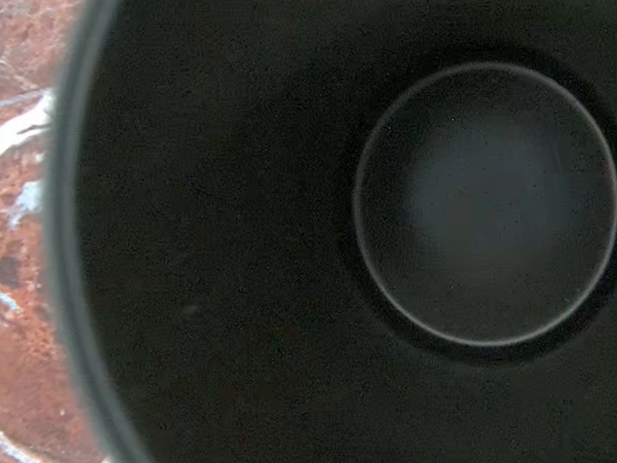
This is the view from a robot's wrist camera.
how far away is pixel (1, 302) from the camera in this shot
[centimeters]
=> Maybe 18.6 centimeters.
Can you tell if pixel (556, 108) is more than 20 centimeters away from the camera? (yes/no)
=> no
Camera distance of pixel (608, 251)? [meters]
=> About 0.120 meters from the camera.
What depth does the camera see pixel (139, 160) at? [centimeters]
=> Its depth is about 6.8 centimeters.
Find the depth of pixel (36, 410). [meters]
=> Somewhere near 0.184 meters.
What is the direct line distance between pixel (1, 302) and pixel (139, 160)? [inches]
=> 5.4 inches
